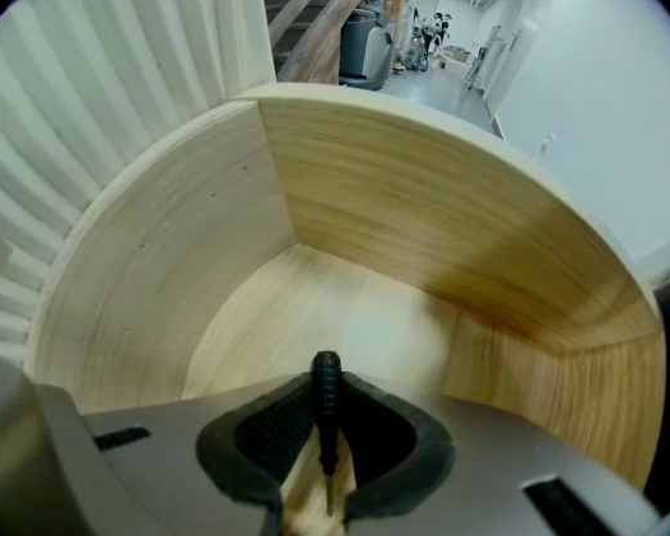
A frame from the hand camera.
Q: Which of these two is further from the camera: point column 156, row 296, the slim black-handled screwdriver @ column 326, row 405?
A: The slim black-handled screwdriver @ column 326, row 405
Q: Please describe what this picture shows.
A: A gripper holds a slim tool with a black handle above an empty, light-coloured wooden container with a curved rim, with a white ribbed surface to the left and an indoor area with a pale wall in the background.
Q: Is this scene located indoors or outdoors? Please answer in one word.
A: Indoors
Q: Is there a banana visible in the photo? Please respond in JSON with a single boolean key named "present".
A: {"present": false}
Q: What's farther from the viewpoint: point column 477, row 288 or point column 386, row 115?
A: Point column 477, row 288
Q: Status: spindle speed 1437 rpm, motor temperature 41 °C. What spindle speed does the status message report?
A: The reported spindle speed is 1437 rpm.
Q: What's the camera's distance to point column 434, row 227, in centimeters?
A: About 7.9 centimeters
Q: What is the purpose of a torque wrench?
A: A torque wrench is used to tighten a fastener to a specified torque.
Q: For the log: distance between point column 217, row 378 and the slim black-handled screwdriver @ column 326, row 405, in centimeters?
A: About 7.6 centimeters
